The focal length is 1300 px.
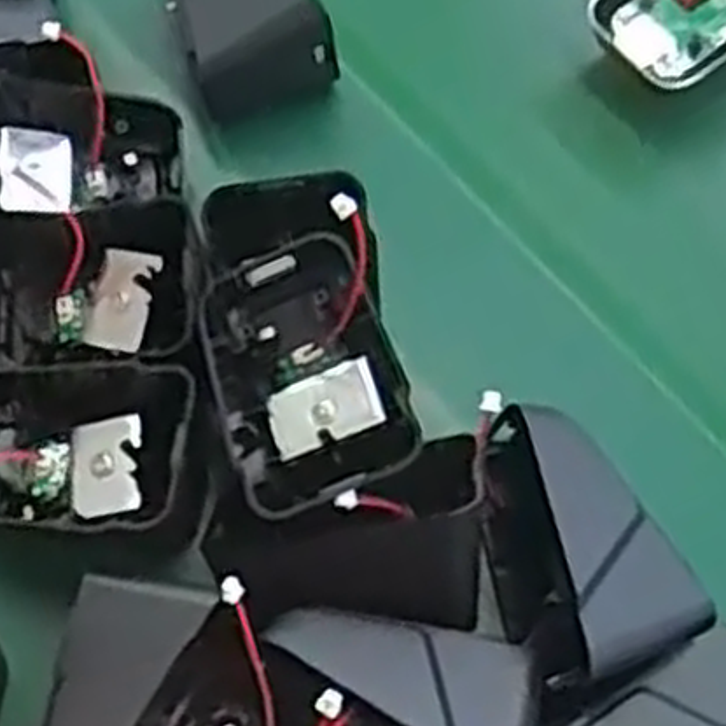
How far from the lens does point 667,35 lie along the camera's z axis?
41.4cm

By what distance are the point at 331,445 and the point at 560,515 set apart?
0.183ft

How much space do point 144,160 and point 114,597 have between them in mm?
140

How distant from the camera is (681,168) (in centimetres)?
41.9

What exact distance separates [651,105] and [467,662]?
20.8 centimetres

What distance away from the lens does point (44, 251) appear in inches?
14.11

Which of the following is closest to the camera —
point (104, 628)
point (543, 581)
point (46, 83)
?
point (104, 628)

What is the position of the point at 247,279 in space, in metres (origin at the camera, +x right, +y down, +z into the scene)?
(-0.030, -0.022, 0.338)

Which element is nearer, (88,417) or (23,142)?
(88,417)

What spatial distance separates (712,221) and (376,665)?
18.6cm

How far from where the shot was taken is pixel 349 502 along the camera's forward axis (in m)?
0.301

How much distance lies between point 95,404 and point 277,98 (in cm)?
12.3

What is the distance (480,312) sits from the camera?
37.6 cm

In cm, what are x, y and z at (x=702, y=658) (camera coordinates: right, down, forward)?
(7.7, 6.8, 30.7)

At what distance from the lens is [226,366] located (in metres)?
0.330

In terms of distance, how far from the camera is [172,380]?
12.80 inches

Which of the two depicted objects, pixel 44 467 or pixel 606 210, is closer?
pixel 44 467

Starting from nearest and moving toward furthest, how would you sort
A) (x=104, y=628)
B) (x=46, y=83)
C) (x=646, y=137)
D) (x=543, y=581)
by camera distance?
(x=104, y=628) → (x=543, y=581) → (x=46, y=83) → (x=646, y=137)

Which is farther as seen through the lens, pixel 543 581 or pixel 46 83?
pixel 46 83

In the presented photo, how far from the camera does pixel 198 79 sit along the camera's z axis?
1.253 ft

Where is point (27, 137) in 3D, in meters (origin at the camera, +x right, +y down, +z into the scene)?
(-0.098, -0.066, 0.375)

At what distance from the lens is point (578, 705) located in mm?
303

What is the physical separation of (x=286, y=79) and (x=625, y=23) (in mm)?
106
